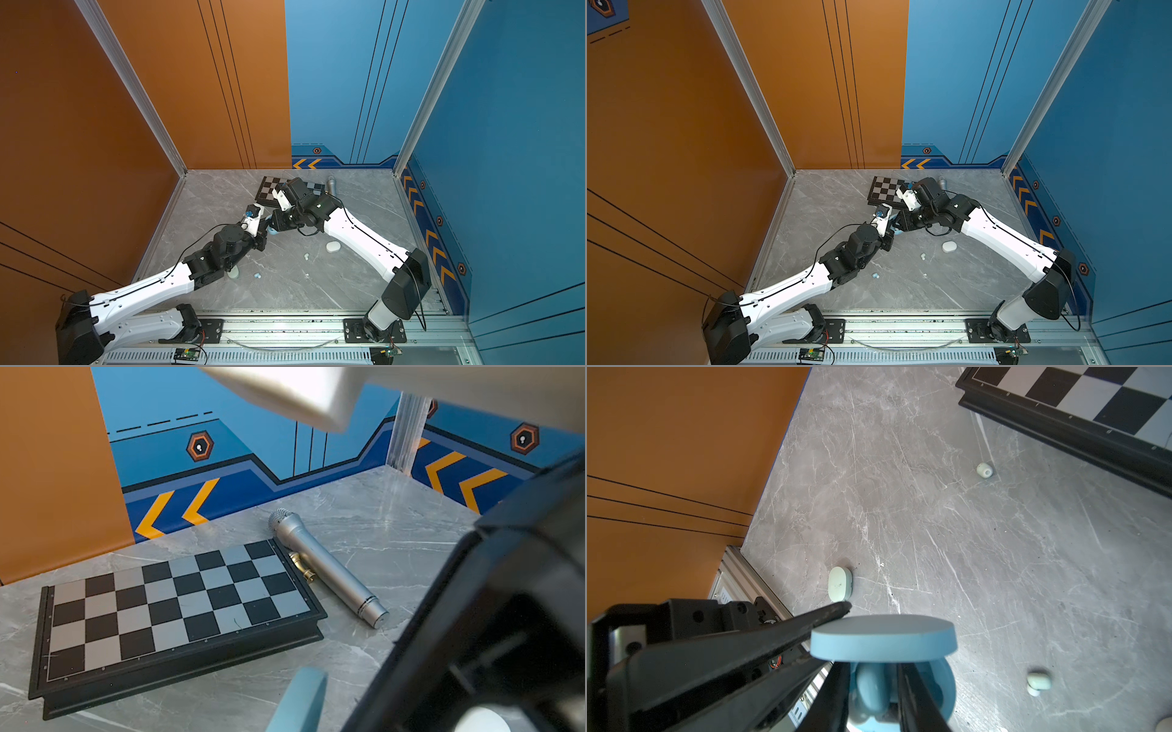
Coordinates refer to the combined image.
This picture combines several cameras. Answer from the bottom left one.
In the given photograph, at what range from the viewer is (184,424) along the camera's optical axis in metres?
0.557

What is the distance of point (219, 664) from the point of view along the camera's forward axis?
0.390m

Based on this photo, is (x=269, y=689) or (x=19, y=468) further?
(x=19, y=468)

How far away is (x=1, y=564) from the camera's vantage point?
0.480 m

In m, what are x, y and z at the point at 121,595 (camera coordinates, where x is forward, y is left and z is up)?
(0.417, 0.210, -0.054)

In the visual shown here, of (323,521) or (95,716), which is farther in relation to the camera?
(323,521)

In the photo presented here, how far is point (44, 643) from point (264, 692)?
0.798ft

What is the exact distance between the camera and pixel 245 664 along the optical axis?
1.312 ft

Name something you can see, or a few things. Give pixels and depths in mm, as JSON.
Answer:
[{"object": "folded chessboard", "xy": [175, 608], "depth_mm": 408}, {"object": "silver microphone", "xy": [326, 570], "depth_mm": 500}]

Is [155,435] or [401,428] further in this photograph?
[401,428]

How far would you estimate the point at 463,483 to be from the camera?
30.64 inches

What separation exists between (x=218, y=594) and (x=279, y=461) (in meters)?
0.339

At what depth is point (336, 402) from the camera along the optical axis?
0.076m

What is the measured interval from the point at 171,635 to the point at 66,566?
0.842ft

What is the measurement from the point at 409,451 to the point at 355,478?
5.78 inches

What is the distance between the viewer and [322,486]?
0.746 meters

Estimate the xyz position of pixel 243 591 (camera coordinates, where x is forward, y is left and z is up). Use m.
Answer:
(0.440, 0.063, -0.050)

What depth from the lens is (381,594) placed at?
510mm
